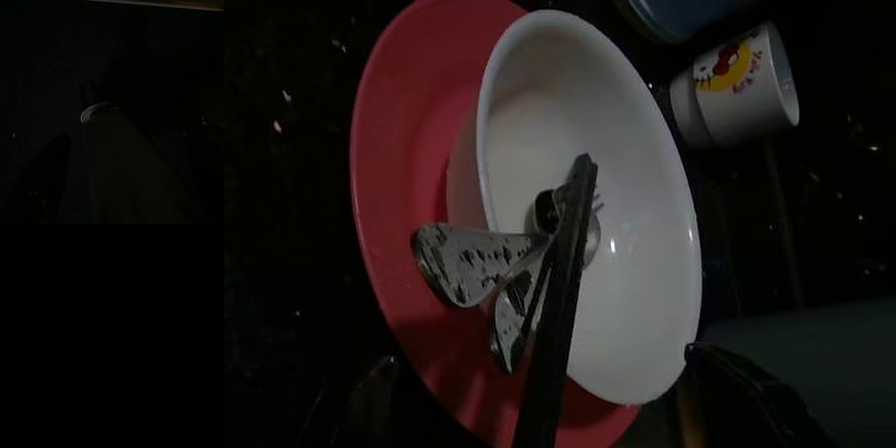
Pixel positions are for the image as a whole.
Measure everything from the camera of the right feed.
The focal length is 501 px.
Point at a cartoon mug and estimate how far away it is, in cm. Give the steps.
Location: (735, 86)
Edge pixels: (718, 46), (746, 140)
Apparent size = sqrt((746 - 718)**2 + (140 - 46)**2) = 98 px
Physical size ~ 8.0 cm
Distance = focal length * physical size / apparent size = 501 * 8.0 / 98 = 40.9 cm
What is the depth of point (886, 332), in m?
0.301
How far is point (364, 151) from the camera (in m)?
0.184
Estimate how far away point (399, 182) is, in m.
0.193
